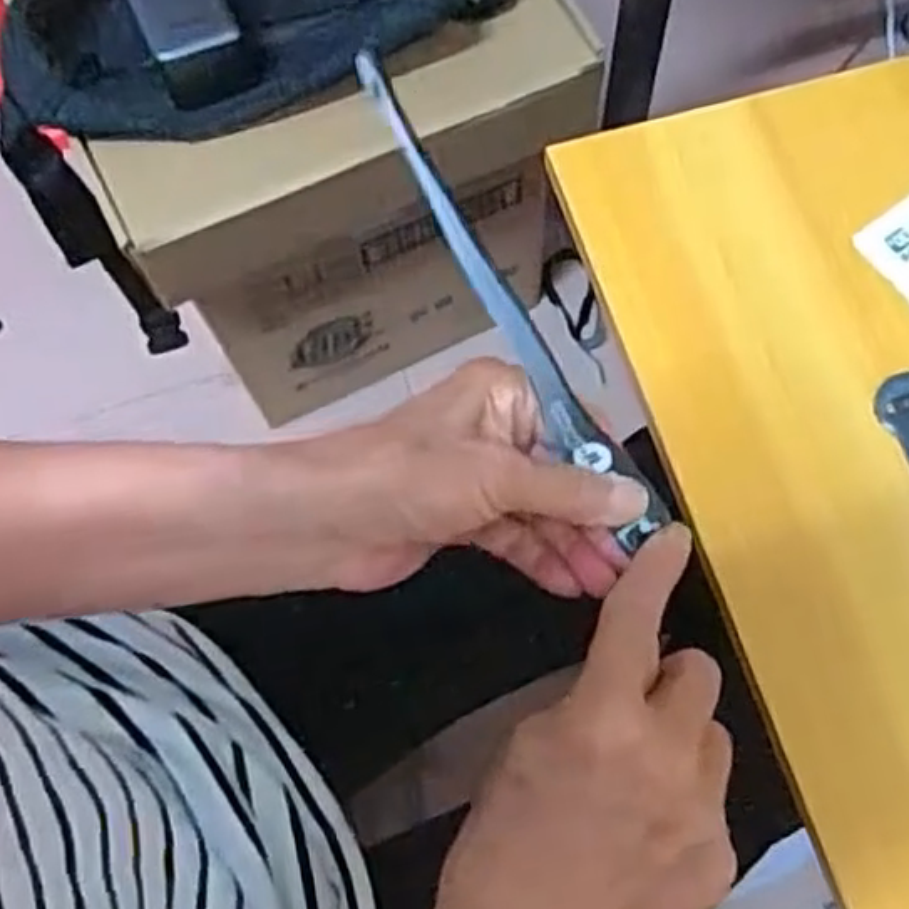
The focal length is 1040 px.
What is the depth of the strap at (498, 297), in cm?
35.5
